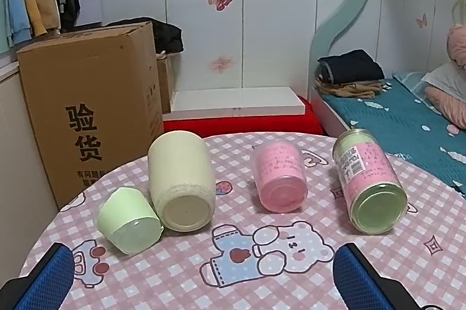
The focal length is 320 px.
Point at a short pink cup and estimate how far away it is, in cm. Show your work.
Position in the image: (278, 162)
Opposite edges: (274, 141), (285, 212)
Size in the image = sqrt((285 - 274)**2 + (212 - 141)**2) = 72 px
Real size ~ 8.8 cm
Depth = focal length * real size / size in the image = 320 * 8.8 / 72 = 39.1 cm
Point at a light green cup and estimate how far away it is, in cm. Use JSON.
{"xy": [126, 219], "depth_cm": 30.1}
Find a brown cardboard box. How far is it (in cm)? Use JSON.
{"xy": [92, 93], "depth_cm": 102.7}
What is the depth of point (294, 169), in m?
0.352
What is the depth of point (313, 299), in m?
0.260
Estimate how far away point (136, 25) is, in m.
1.112
